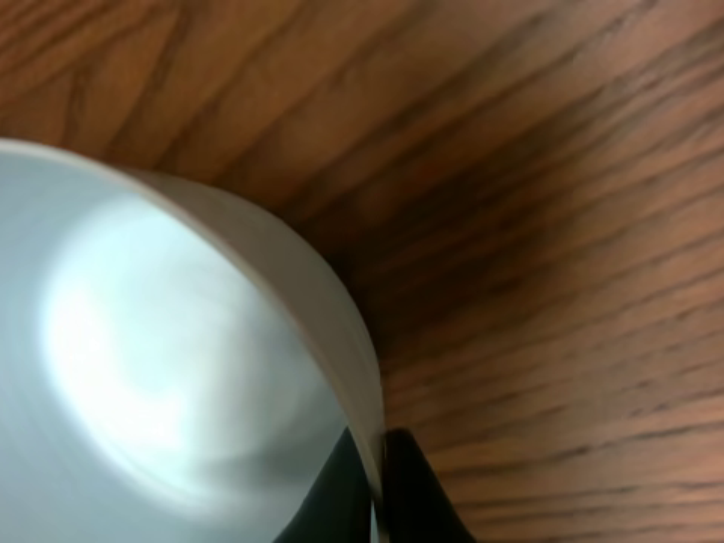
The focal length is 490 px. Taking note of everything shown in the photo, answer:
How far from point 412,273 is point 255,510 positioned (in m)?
0.075

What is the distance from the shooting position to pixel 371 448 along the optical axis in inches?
2.94

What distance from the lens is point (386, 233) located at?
0.110 m

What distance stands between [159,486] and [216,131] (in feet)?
0.312

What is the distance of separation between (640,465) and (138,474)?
0.127m

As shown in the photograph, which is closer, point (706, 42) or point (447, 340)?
point (706, 42)

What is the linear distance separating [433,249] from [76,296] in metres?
0.091

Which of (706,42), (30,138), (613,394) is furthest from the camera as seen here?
(30,138)

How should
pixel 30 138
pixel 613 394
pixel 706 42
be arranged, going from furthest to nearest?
1. pixel 30 138
2. pixel 613 394
3. pixel 706 42

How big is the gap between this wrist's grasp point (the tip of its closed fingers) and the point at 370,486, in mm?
23

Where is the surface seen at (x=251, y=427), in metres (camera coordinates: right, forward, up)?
(-0.029, 0.128, -0.040)

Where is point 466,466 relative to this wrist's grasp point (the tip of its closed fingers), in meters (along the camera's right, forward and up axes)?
(0.023, 0.025, -0.014)

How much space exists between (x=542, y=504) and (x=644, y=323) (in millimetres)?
52

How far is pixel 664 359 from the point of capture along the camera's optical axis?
10.0cm

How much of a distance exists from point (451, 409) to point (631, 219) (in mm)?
58

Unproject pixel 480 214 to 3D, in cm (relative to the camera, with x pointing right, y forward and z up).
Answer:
(2.5, 10.3, 1.2)

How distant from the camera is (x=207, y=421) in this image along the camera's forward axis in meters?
0.131

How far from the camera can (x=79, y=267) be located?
0.124 metres

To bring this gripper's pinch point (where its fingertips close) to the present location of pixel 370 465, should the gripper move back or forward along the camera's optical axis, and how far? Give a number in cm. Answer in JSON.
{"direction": "back", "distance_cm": 2.3}

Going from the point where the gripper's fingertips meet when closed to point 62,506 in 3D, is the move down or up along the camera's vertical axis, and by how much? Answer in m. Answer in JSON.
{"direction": "down", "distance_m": 0.024}

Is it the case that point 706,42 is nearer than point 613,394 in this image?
Yes

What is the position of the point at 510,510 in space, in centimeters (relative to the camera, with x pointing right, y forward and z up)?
(3.7, 12.0, -6.0)

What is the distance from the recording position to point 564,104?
0.304 feet

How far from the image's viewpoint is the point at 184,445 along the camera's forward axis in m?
0.134

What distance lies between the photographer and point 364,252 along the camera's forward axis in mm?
112

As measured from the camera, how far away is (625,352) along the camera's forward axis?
0.333ft

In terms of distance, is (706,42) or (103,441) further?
(103,441)
